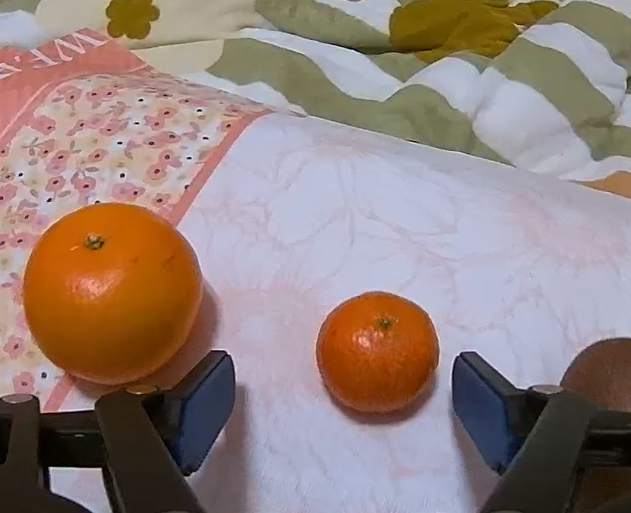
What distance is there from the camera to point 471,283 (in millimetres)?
197

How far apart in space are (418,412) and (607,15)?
1.933 feet

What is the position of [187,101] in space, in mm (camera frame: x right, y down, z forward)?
(-61, -73, 258)

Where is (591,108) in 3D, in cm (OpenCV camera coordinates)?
(26.8, -14.3, 49.3)

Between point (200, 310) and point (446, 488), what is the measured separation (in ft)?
0.328

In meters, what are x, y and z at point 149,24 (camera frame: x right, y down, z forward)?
(-0.193, -0.265, 0.595)

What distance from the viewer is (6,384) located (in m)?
0.176

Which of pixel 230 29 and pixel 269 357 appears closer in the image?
pixel 269 357

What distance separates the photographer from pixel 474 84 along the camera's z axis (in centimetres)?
47.6

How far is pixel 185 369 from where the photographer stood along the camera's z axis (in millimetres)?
182

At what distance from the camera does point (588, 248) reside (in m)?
0.203

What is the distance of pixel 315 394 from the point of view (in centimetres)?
17.5

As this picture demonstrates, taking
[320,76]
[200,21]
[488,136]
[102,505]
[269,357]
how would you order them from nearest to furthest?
[102,505] → [269,357] → [488,136] → [320,76] → [200,21]

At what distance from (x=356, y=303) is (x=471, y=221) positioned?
7.3 centimetres

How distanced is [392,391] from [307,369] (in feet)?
0.109

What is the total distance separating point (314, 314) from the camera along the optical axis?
19.1 centimetres

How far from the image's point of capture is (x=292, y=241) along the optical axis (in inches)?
8.24

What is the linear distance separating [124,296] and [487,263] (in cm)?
12.6

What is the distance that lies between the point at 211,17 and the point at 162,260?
523 mm

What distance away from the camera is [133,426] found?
0.086m

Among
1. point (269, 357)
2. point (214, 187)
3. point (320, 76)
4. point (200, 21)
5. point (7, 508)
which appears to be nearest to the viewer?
point (7, 508)

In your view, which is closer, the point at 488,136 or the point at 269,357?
the point at 269,357

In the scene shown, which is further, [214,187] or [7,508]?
[214,187]
